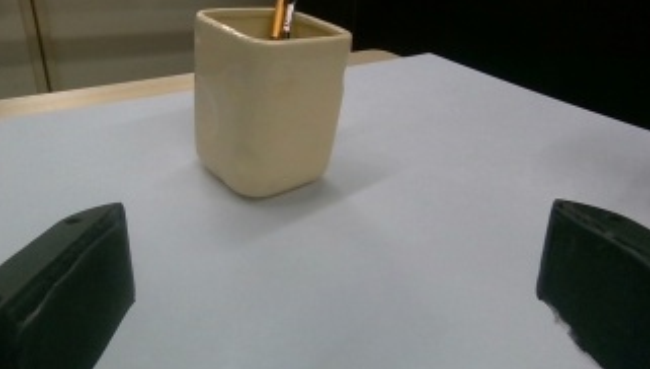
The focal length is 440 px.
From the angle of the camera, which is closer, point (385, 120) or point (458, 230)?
point (458, 230)

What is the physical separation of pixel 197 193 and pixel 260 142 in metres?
0.064

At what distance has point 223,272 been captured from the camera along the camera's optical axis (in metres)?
0.238

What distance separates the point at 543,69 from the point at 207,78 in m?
1.001

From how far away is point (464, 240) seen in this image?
0.301m

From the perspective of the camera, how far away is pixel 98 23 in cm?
131.6

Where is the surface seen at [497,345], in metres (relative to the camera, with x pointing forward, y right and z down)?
(0.227, 0.087, 0.082)

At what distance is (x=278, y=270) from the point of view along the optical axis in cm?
24.6

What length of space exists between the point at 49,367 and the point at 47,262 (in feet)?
0.050

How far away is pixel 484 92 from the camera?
58.4 cm

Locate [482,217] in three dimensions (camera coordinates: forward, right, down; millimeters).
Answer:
(328, 114, 24)

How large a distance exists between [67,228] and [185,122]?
0.325 meters

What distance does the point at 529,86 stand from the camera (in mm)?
1101

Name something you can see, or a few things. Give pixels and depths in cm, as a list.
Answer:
- cup (268, 100): 25.4 cm

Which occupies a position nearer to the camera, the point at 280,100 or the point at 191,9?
the point at 280,100

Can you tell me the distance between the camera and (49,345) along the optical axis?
0.060 m

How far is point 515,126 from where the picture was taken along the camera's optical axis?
1.629ft

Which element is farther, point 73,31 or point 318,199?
point 73,31
